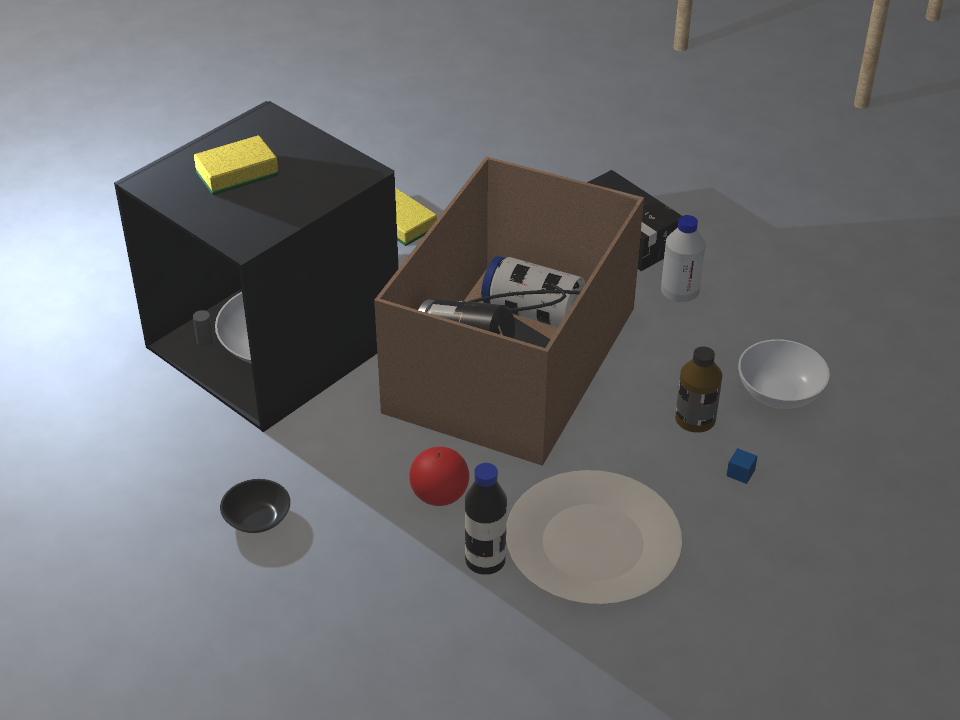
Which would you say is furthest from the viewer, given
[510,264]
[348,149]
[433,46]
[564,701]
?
[433,46]

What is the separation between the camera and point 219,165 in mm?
2164

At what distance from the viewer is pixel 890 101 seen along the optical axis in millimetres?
2916

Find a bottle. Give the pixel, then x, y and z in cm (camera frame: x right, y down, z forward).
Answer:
(683,261), at (32.0, -15.5, 242.6)

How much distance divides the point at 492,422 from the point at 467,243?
34.9cm

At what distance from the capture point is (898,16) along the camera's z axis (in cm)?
314.9

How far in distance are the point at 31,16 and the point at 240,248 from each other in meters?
1.33

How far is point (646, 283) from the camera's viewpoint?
251.6 centimetres

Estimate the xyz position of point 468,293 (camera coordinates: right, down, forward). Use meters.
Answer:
(-0.019, -0.107, 2.489)

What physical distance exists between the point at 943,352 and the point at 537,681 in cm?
89.4

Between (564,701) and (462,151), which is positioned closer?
(564,701)

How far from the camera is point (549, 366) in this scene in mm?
2094

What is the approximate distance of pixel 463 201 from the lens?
2346mm

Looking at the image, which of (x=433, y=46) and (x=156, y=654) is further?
(x=433, y=46)

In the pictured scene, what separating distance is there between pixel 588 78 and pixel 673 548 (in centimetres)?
120.0

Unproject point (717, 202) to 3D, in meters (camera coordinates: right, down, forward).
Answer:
(0.412, -0.273, 2.679)

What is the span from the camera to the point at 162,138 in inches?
111.02

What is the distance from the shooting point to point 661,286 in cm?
249.9
